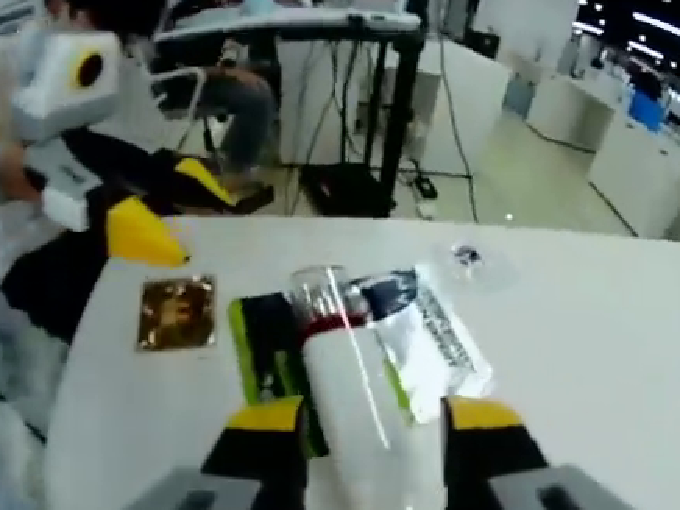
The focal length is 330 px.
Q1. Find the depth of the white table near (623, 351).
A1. In this image, the depth of the white table near (623, 351) is roughly 21.4cm.

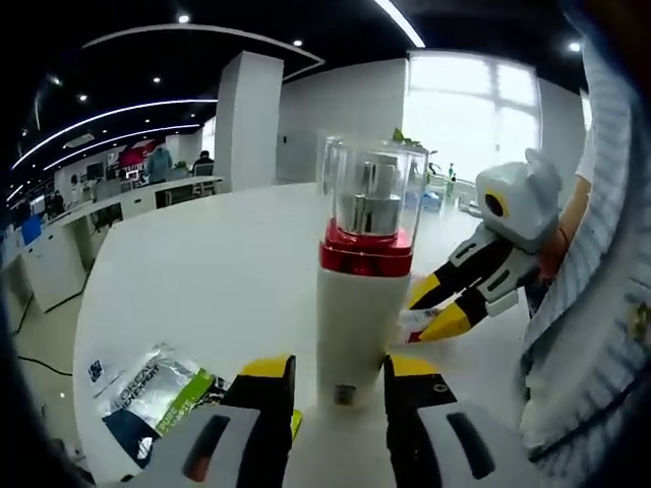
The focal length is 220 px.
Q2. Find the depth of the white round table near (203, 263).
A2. In this image, the depth of the white round table near (203, 263) is roughly 29.7cm.

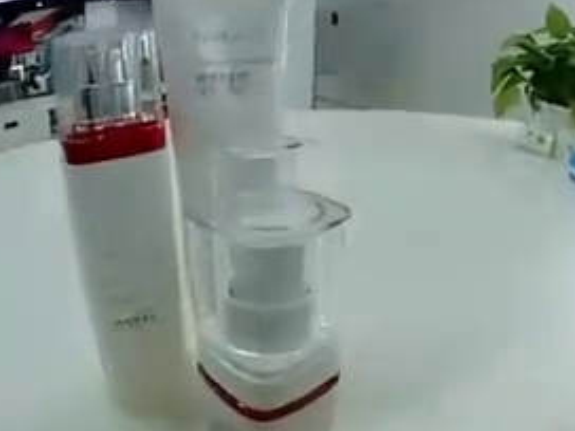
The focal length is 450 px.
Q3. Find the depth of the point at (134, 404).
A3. In this image, the depth of the point at (134, 404) is roughly 18.0cm.

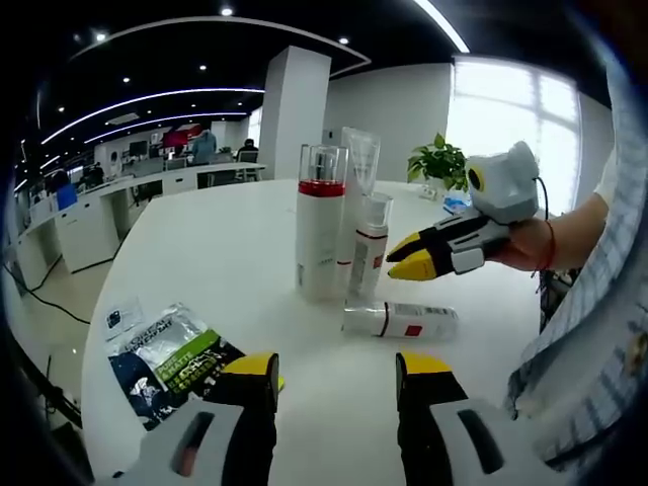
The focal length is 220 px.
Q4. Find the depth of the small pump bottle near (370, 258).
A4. In this image, the depth of the small pump bottle near (370, 258) is roughly 21.9cm.

